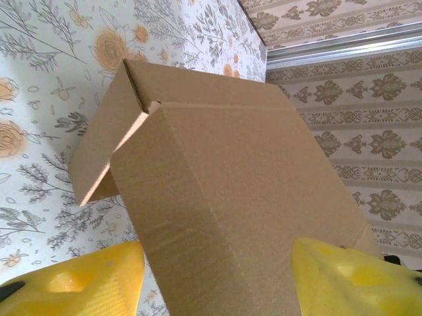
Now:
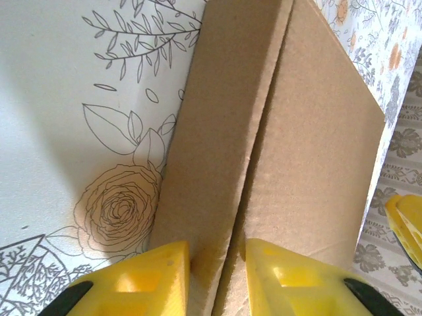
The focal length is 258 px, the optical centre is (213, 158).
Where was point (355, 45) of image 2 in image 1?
[169, 59]
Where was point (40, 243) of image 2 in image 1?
out of view
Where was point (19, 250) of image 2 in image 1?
out of view
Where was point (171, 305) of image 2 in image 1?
on the gripper
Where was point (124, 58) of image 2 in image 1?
out of view
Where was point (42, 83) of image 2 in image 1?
out of view
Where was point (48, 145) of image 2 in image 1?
out of view
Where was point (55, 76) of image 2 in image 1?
out of view
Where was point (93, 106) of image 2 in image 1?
out of view
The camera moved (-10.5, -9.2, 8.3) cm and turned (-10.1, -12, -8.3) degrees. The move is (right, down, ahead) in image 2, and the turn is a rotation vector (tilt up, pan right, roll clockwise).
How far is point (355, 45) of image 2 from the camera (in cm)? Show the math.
In image 1: (169, 59)
Lens distortion: small
With the camera's turn undone = (169, 59) rotated by (10.1, 12, 8.3) degrees = (241, 2)
Parallax in x = 241 - 355 = -114 px
Pixels from centre = 241 - 213 = 28 px
Depth = (focal length × move right - pixels from centre × move ahead) / parallax = (258 × (-10.5) - 28 × 8.3) / (-114) = (-2709 - 232.4) / (-114) = -2941.4 / (-114) = 25.8 cm
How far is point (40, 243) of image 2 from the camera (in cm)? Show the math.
In image 1: out of view, so can't triangulate
Depth by eye ≈ 8.5 cm
